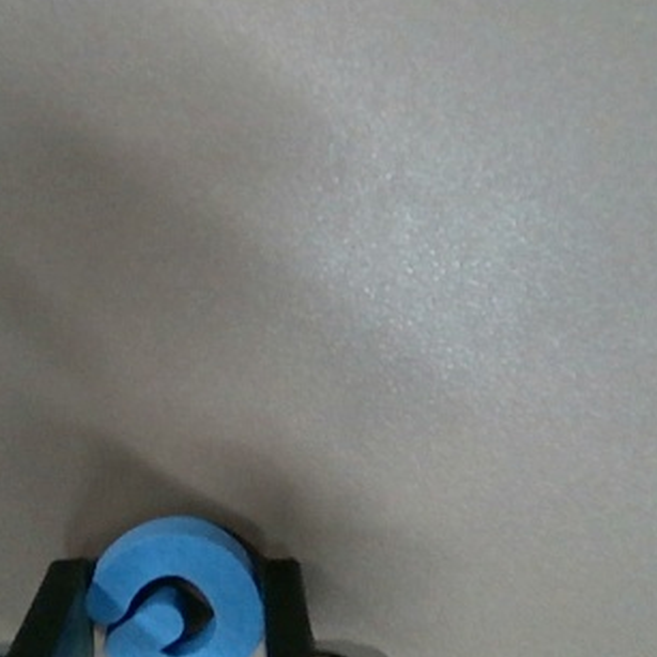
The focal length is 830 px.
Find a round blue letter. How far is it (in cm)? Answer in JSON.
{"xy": [174, 604], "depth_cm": 14.4}
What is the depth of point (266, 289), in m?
0.146
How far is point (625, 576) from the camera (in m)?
0.157
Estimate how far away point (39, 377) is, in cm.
14.7
